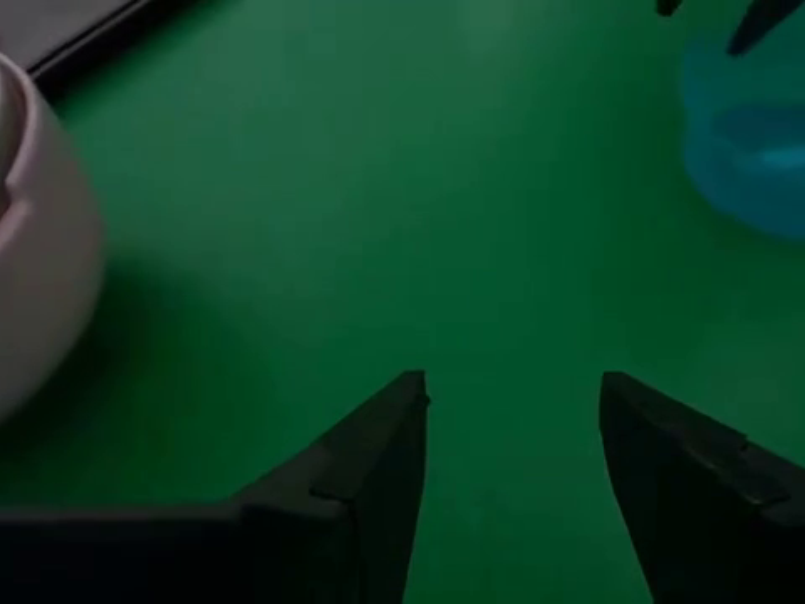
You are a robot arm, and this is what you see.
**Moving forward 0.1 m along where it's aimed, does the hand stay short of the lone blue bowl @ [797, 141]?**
yes

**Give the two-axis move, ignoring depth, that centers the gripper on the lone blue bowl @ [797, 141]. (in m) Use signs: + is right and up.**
+0.152, +0.041

